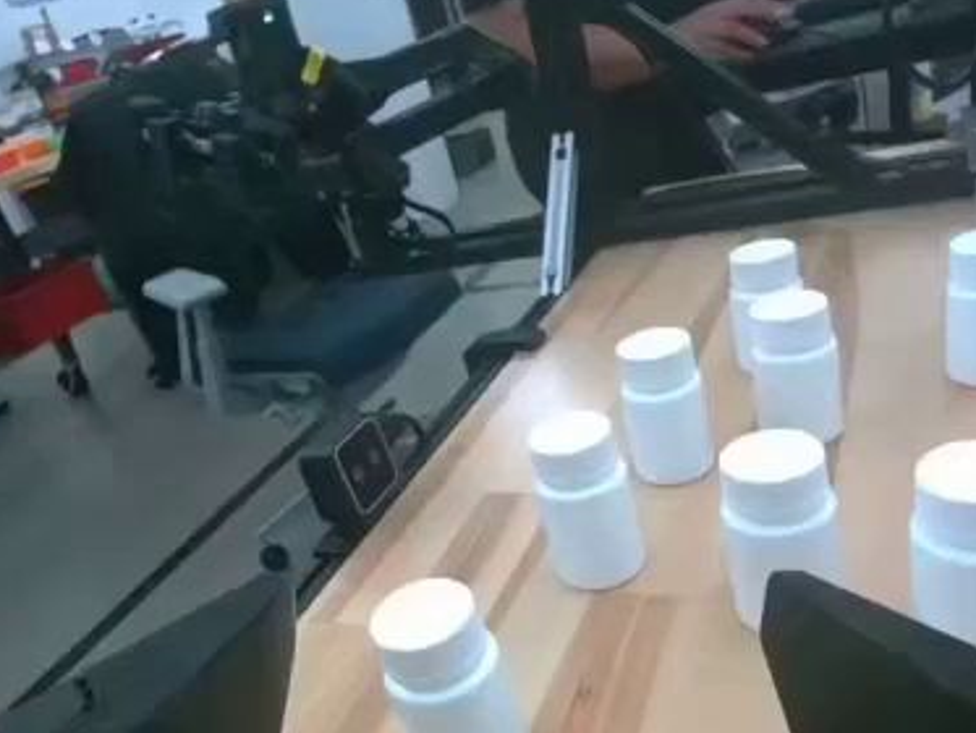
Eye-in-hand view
<question>Which of the bottle at 438,650 or the cap at 775,482 would a right-to-left scan of the image pass over second?</question>
<answer>the bottle</answer>
<question>To shift the view from the cap at 775,482 toward the bottle at 438,650, should the camera pan right or left?</question>
<answer>left</answer>
